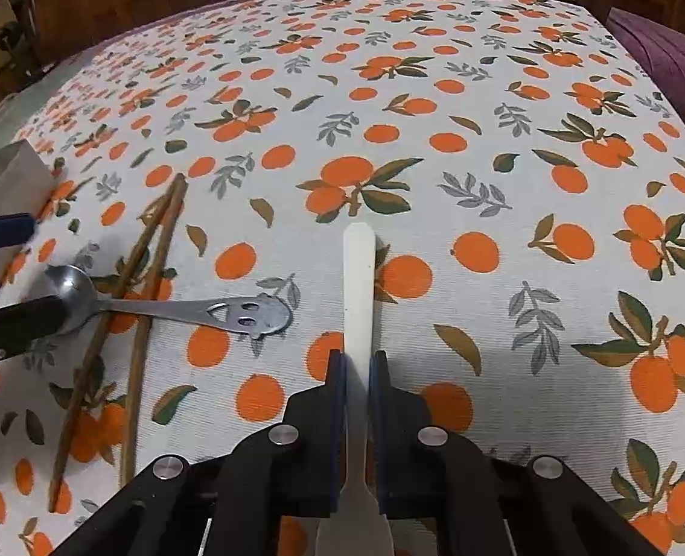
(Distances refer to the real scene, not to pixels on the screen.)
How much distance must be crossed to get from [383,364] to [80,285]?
0.553 feet

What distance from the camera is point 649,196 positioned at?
154mm

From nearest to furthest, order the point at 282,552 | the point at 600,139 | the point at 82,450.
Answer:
the point at 282,552 < the point at 82,450 < the point at 600,139

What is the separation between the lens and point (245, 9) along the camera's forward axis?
0.434m

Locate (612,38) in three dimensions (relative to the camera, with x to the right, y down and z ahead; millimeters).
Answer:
(312, -280, 277)

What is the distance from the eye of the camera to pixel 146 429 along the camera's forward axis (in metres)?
0.131

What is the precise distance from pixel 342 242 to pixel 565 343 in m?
0.104

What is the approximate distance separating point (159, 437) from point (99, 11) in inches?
70.88

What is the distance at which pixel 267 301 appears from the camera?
0.509 ft

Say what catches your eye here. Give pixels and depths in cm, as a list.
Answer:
- orange-print cloth (480,136): 19.4 cm
- spoon (166,308): 16.0 cm
- white plastic fork (357,287): 14.2 cm

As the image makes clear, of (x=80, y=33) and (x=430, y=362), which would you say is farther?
(x=80, y=33)

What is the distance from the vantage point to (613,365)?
0.377ft

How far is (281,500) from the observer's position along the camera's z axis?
2.54 inches

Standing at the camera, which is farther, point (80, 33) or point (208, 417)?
point (80, 33)

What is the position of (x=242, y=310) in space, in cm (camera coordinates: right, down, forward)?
(-4.2, 1.4, 15.4)

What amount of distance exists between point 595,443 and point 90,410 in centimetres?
21.3

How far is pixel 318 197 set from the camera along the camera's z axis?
184mm

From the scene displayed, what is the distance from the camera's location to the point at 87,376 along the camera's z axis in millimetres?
148
